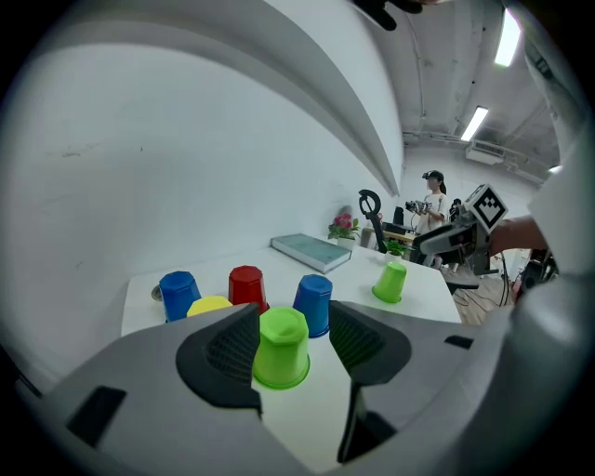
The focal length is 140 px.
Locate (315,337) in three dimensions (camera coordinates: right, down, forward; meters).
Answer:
(0.028, 0.151, 0.180)

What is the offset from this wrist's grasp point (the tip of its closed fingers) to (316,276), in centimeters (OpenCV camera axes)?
(2.3, 0.9, 9.9)

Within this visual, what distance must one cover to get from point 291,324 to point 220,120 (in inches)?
18.23

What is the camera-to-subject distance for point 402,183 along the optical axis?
3524 mm

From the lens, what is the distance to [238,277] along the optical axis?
7.22 inches

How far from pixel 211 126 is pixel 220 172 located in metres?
0.124

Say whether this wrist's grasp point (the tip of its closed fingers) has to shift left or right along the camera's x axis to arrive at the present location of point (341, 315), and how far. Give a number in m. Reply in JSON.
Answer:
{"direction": "right", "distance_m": 0.020}

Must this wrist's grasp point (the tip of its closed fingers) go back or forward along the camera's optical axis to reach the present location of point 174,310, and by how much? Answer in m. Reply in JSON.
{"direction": "forward", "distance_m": 0.024}

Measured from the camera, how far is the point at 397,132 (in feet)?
5.702

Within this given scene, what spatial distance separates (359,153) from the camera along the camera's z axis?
0.977 m

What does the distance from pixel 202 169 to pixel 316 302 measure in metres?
0.383

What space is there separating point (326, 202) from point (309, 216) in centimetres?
17.1

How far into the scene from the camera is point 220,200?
351 millimetres

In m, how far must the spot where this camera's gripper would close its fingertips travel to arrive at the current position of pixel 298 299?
0.083

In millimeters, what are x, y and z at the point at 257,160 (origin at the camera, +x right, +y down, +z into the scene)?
(-120, -237, 400)

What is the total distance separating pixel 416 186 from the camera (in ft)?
10.602

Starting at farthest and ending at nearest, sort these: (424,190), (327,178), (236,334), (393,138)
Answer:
(424,190), (393,138), (327,178), (236,334)

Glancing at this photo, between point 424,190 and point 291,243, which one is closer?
point 291,243

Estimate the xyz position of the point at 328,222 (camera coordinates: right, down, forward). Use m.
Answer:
(0.194, -0.081, 0.834)

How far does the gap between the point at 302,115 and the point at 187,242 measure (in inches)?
24.31

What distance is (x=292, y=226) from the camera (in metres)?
0.599

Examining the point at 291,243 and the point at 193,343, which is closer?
the point at 193,343

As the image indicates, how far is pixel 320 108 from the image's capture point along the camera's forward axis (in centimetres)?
53.2

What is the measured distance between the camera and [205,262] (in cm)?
34.8

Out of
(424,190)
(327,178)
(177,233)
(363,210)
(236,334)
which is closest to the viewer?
(236,334)

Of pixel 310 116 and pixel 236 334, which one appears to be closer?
pixel 236 334

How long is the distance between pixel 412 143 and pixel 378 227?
467.2 cm
